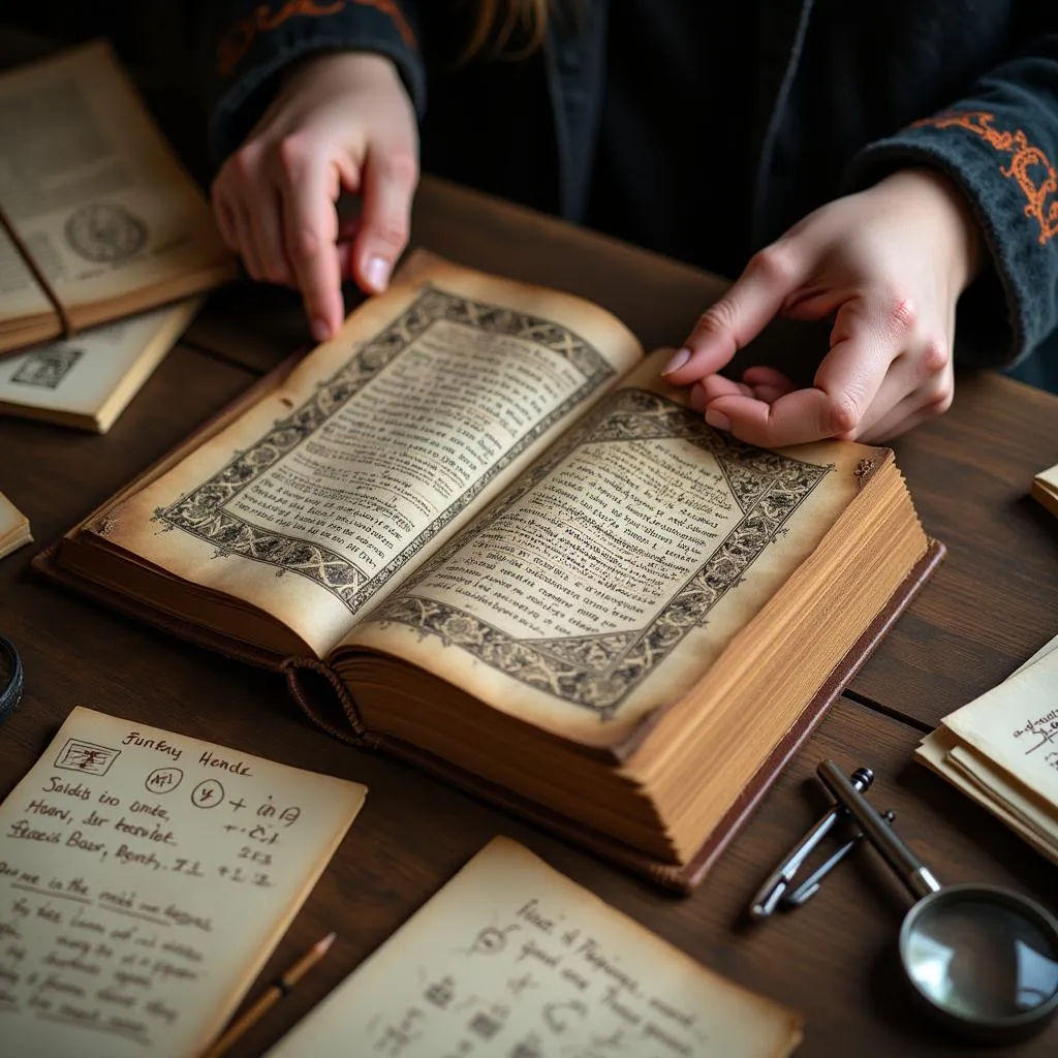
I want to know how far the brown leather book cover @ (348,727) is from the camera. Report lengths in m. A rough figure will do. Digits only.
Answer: 0.75
